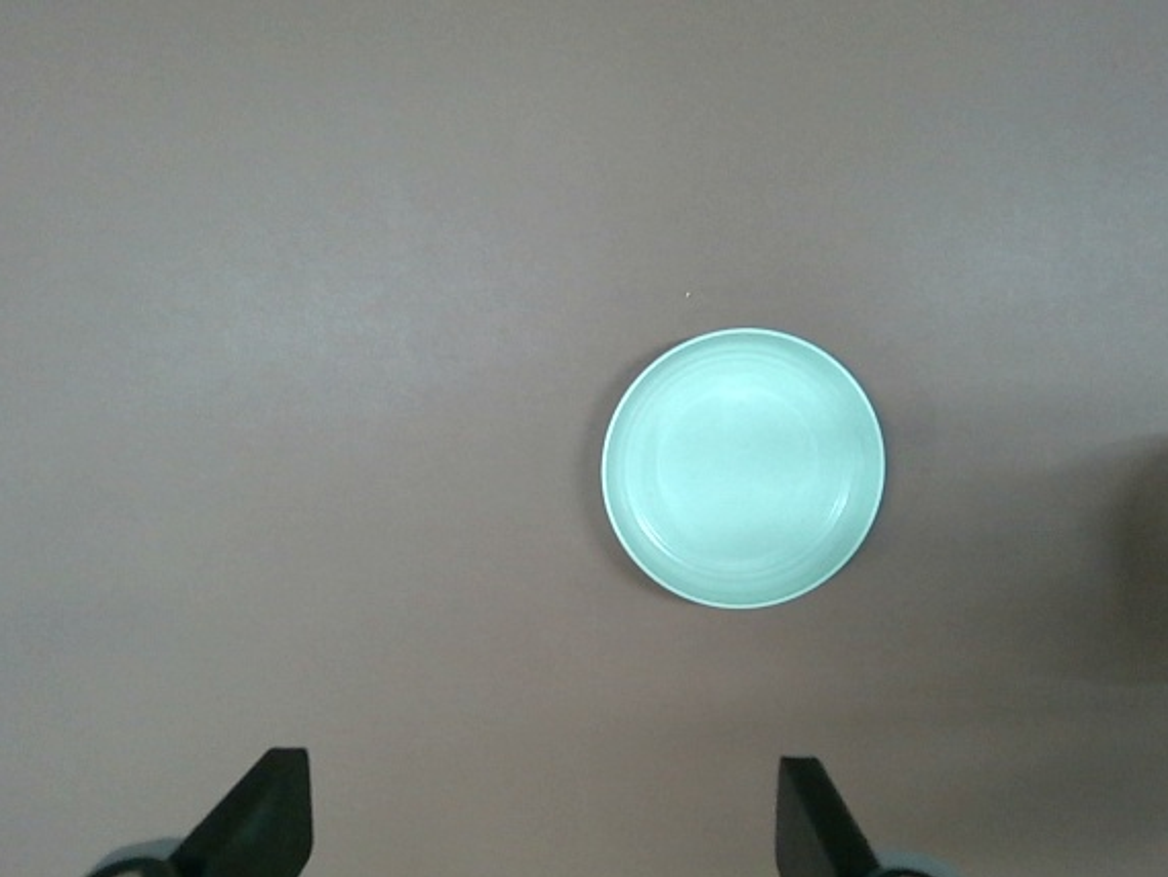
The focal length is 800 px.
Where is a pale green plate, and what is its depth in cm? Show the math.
Position in the image: (744, 445)
Edge pixels: (603, 468), (884, 468)
Size in pixels = 884 − 603 = 281 px
True size ≈ 18.4 cm
Depth = focal length × true size / size in pixels = 800 × 18.4 / 281 = 52.4 cm
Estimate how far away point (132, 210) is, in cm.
53.3
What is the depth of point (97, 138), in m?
0.528
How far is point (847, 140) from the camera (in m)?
0.509
